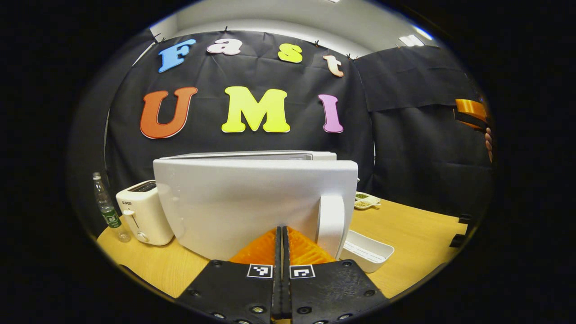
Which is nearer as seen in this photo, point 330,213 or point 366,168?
point 330,213

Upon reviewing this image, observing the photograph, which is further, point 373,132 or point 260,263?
point 373,132

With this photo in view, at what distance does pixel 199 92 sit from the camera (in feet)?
1.679

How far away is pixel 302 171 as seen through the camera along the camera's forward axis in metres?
0.125

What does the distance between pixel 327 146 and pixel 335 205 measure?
2.261 feet

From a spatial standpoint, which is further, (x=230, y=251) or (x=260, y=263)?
(x=230, y=251)

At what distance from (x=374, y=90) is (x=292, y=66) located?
65.4 cm

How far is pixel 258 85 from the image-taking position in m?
0.631

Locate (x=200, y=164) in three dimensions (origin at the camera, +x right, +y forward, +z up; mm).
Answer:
(-94, 140, 0)

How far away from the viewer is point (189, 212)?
0.518 ft

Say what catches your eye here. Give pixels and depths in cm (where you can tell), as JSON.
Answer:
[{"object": "white microwave", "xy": [252, 155]}, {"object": "white toaster", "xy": [144, 211]}, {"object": "handle", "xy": [330, 220], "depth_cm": 10.7}, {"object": "plastic bottle", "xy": [107, 209]}, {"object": "shallow white tray", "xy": [366, 252], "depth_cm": 18.8}]

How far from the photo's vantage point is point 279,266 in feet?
0.230

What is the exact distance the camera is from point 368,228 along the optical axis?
1.082 feet

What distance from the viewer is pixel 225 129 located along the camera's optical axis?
0.577 metres

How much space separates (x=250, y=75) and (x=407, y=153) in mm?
1091

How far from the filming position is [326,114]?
74.7cm

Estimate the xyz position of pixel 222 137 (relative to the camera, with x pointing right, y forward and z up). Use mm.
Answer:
(-272, 574, 133)

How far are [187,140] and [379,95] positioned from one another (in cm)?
124.6
